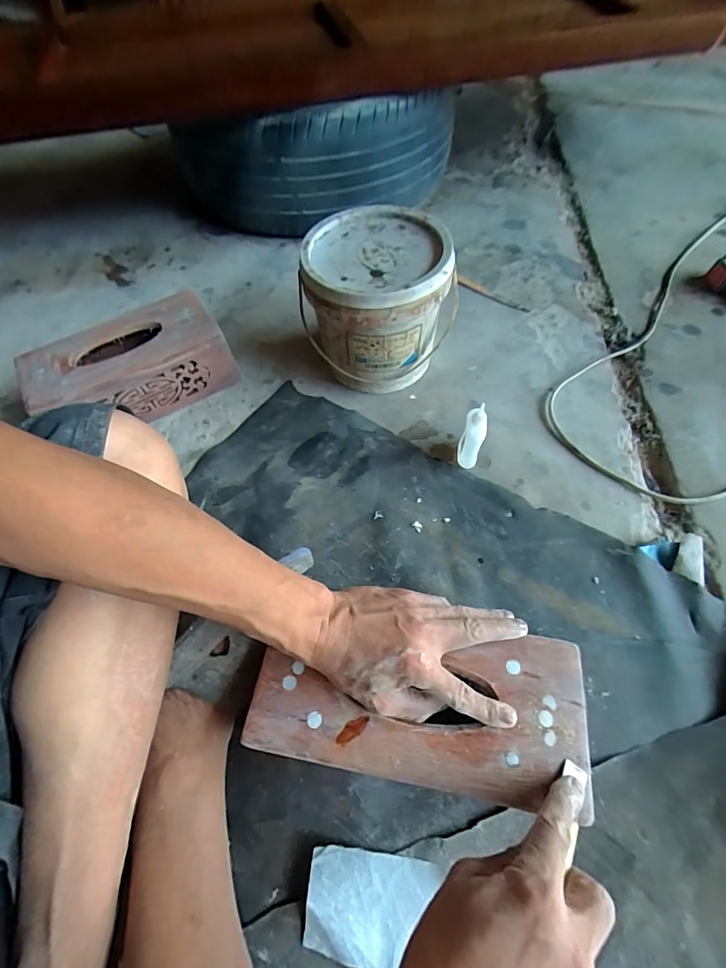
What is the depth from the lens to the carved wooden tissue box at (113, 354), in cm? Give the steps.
Opposite edges: (26, 412), (223, 334)
Real size across the view ≈ 31.7 cm
Size in pixels = sqrt((223 - 26)^2 + (412 - 334)^2) = 212 px
Focal length ≈ 400 px
Depth = focal length * real size / size in pixels = 400 * 31.7 / 212 = 59.8 cm
